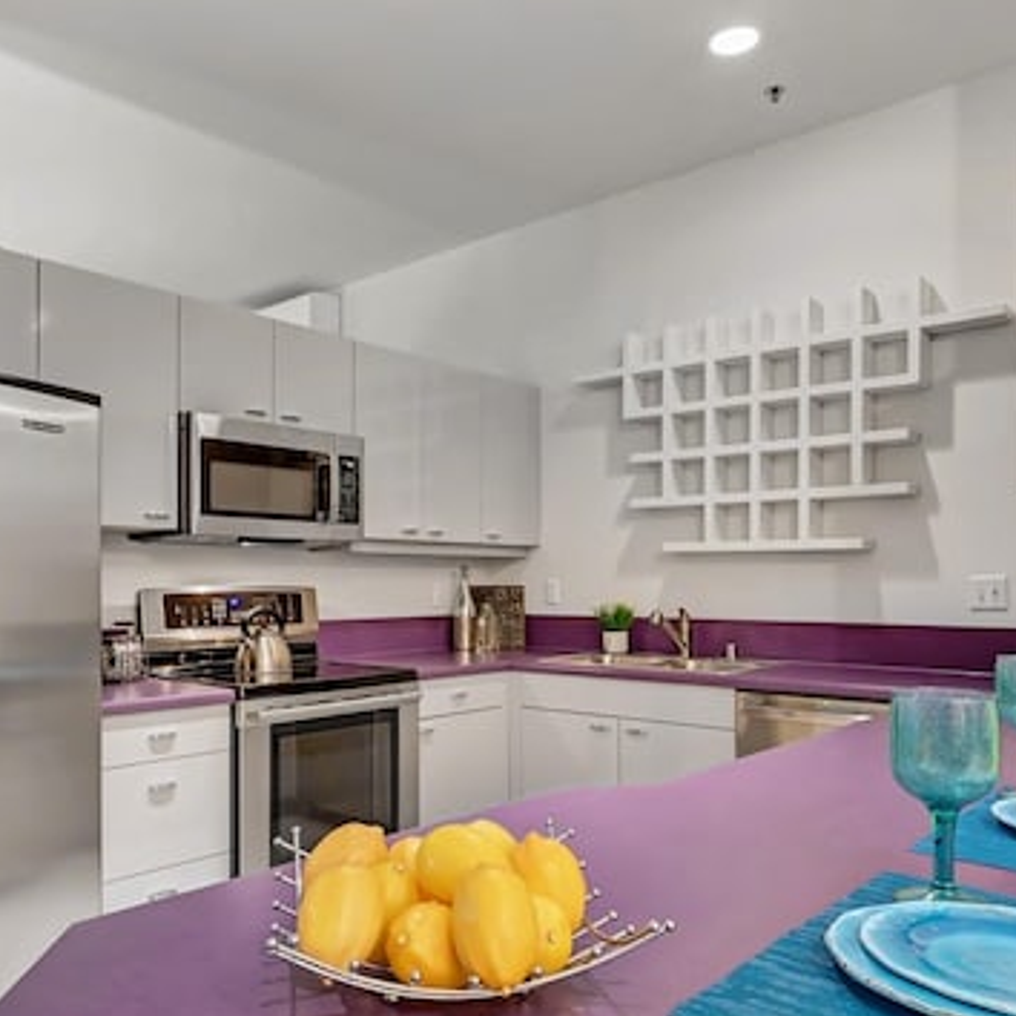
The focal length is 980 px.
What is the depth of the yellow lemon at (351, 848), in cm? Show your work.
Edge pixels: (305, 859), (387, 838)
True size: about 6.6 cm
Apparent size = sqrt((387 - 305)^2 + (859 - 838)^2) = 85 px
Depth = focal length * true size / apparent size = 980 * 6.6 / 85 = 76.1 cm
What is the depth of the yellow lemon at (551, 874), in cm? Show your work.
Edge pixels: (516, 843), (586, 913)
True size: about 7.3 cm
Apparent size = sqrt((586 - 516)^2 + (913 - 843)^2) = 99 px
Depth = focal length * true size / apparent size = 980 * 7.3 / 99 = 72.3 cm
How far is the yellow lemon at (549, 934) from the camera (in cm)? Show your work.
Edge pixels: (545, 896), (550, 973)
True size: about 5.3 cm
Apparent size = sqrt((550 - 545)^2 + (973 - 896)^2) = 77 px
Depth = focal length * true size / apparent size = 980 * 5.3 / 77 = 67.5 cm
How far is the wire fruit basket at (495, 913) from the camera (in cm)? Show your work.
Edge pixels: (268, 931), (676, 923)
True size: about 27.8 cm
Apparent size = sqrt((676 - 268)^2 + (931 - 923)^2) = 408 px
Depth = focal length * true size / apparent size = 980 * 27.8 / 408 = 66.8 cm
